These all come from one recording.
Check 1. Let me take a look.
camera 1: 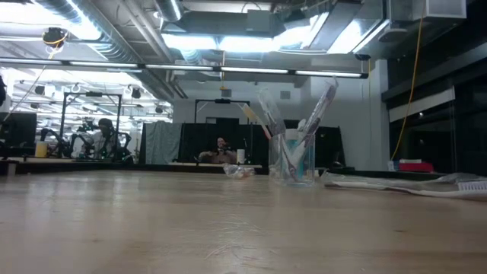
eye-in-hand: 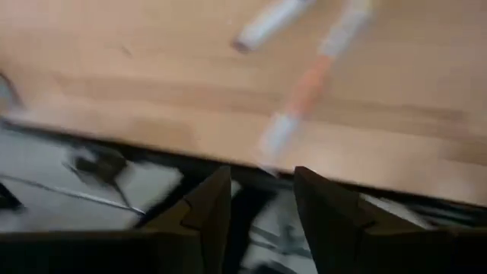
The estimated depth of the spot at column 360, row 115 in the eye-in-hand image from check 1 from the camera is 20.2 centimetres.
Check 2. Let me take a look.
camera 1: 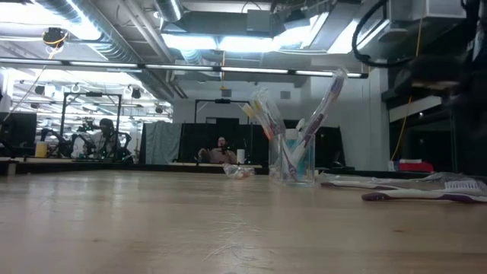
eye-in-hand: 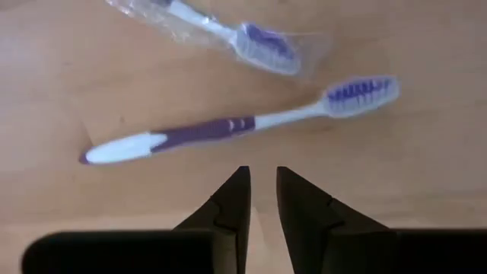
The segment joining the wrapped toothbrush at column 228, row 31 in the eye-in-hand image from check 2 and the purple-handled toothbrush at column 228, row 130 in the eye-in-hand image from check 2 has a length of 4.9 centimetres.
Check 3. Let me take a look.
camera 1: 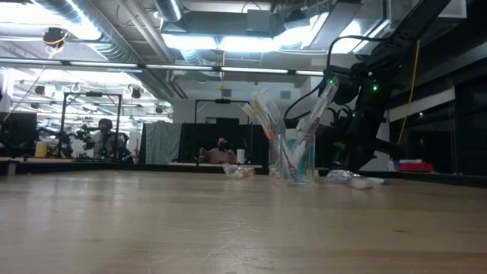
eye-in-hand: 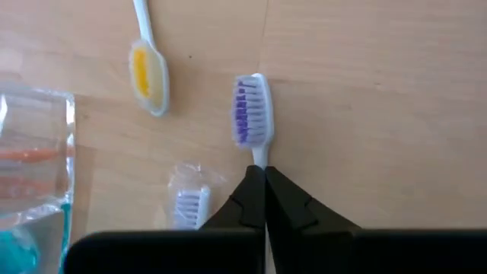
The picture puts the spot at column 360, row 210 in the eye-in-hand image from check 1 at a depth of 6.7 centimetres.
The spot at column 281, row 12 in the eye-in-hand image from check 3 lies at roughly 10.6 centimetres from the camera.
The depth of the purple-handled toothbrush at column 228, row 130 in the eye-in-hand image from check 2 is 13.2 centimetres.
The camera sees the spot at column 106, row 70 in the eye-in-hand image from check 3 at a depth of 12.1 centimetres.
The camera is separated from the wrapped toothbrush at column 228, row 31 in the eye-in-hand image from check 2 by 11.5 centimetres.
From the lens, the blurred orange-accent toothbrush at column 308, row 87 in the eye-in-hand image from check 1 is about 20.2 centimetres away.
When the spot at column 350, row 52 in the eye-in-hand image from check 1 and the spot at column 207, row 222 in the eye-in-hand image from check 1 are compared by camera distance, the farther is the spot at column 350, row 52 in the eye-in-hand image from check 1.
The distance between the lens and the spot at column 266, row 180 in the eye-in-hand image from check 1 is 28.3 centimetres.
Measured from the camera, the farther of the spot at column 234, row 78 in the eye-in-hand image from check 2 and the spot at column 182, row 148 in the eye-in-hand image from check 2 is the spot at column 182, row 148 in the eye-in-hand image from check 2.
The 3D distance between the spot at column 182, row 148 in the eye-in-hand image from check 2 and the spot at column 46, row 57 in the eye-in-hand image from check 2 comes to 9.1 centimetres.
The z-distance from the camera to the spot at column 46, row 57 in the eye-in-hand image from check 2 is 13.8 centimetres.
